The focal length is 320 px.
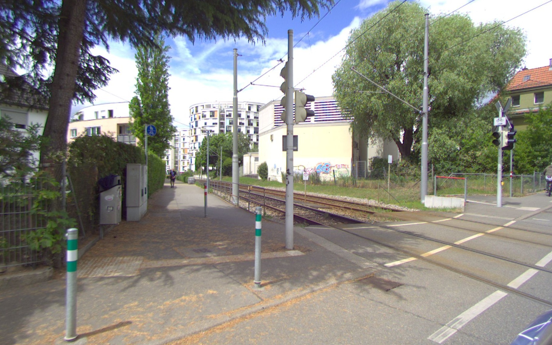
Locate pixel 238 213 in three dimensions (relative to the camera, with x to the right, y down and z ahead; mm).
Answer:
(-1168, 1238, 10134)

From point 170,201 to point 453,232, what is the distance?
10189 mm

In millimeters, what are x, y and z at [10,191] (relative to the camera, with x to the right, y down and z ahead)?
(-3237, 220, 3879)

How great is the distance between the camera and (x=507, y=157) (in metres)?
24.5

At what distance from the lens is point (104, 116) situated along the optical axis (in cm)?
4820

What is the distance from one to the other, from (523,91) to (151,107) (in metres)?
41.8

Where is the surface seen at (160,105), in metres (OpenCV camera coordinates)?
(-14.55, -8.10, 40.52)

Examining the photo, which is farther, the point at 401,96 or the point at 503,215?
the point at 401,96

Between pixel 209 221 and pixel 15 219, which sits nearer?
pixel 15 219

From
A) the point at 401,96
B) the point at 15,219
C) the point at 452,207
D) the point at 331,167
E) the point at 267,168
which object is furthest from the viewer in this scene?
the point at 267,168

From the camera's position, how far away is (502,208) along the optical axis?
40.3 ft

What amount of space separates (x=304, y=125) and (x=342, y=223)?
31.6 meters

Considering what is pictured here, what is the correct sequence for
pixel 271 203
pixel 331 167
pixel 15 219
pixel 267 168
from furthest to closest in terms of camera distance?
pixel 267 168, pixel 331 167, pixel 271 203, pixel 15 219

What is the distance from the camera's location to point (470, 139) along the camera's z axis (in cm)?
2675

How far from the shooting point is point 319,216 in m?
12.5

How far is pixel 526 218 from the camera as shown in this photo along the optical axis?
33.8 feet

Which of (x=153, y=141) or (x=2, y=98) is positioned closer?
(x=2, y=98)

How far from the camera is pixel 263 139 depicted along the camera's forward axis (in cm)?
5010

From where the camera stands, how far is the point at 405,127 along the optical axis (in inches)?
1347

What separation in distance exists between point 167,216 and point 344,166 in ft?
104

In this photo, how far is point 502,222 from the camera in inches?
388

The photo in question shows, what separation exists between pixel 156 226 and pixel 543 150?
26.1 metres

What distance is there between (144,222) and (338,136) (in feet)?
109
